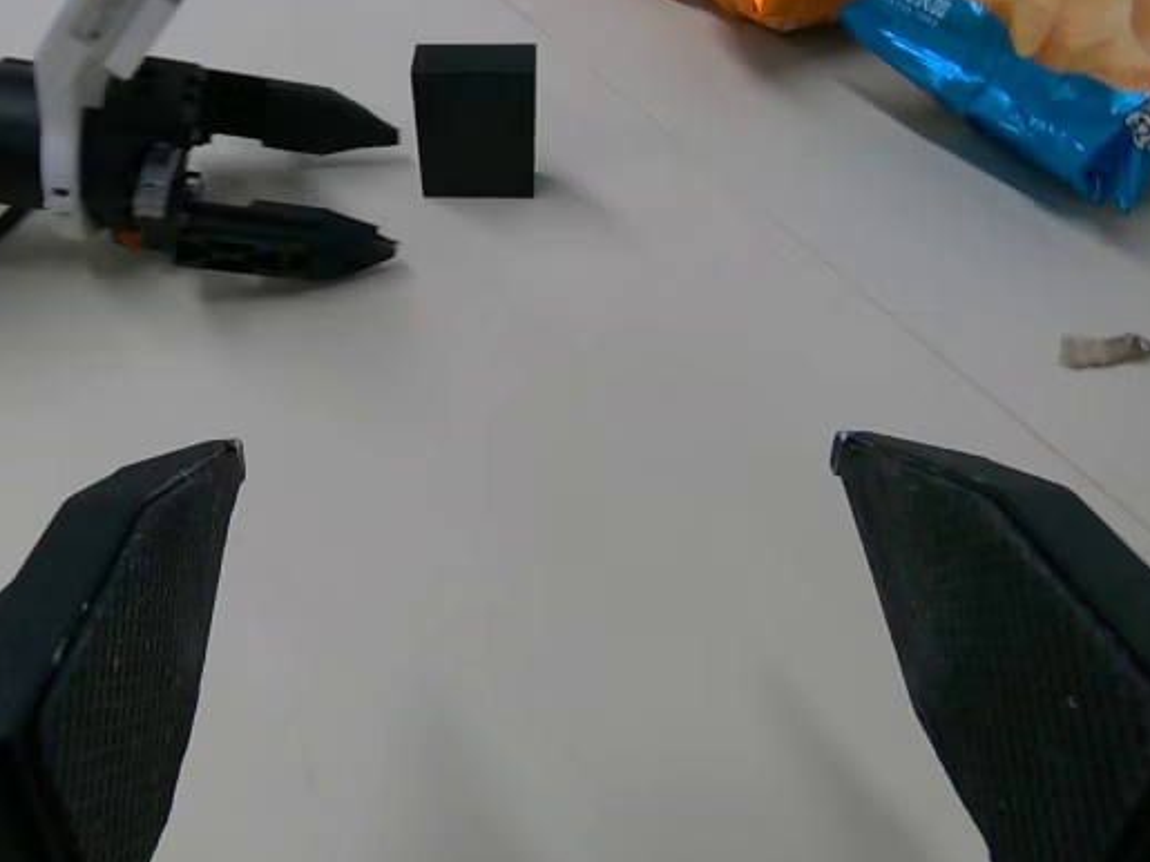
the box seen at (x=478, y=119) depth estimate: 12.6 in
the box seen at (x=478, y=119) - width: 1.7 in
